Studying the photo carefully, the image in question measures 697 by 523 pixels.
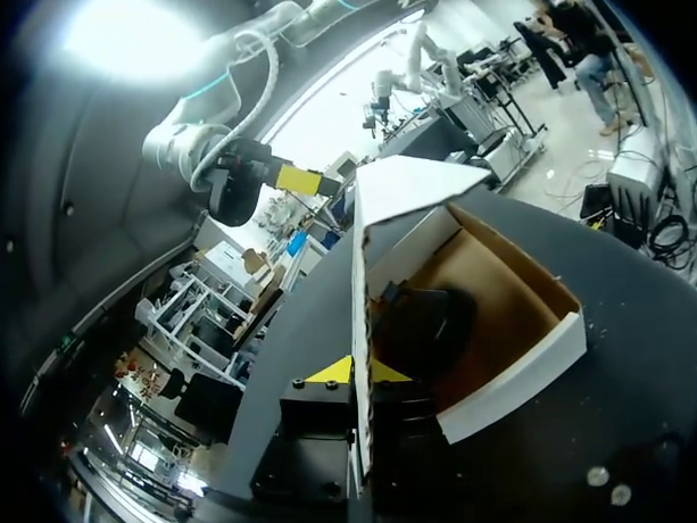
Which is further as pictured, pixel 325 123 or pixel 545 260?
pixel 325 123

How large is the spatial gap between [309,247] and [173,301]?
6.541 feet

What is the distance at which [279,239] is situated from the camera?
192.66 inches

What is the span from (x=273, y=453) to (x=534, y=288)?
17.5 cm

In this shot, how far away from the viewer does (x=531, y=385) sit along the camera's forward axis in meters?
0.082

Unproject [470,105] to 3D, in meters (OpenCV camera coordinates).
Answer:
(0.911, -1.220, 1.376)

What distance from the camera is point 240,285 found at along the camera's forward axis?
362.3 cm

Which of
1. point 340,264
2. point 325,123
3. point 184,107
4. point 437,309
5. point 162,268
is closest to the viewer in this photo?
point 437,309

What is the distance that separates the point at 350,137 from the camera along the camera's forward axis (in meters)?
4.156

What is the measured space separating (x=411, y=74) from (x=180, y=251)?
4380 millimetres

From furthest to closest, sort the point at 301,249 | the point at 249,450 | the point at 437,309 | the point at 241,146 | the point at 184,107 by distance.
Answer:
the point at 301,249
the point at 249,450
the point at 184,107
the point at 241,146
the point at 437,309

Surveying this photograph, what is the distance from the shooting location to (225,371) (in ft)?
7.980

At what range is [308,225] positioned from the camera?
4.427m

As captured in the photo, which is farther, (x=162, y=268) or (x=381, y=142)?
(x=381, y=142)

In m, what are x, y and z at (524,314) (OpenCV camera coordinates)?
(0.120, 0.035, 0.129)

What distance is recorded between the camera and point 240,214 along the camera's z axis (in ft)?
0.962

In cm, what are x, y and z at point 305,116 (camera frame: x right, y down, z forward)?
(-85.1, -280.9, 397.5)

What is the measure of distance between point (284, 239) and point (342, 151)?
2122mm

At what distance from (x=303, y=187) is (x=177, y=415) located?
1.899m

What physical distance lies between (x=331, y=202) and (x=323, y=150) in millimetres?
1091

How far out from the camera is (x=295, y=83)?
346.8cm

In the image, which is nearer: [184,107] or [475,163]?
[184,107]

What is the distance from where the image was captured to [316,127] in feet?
13.376
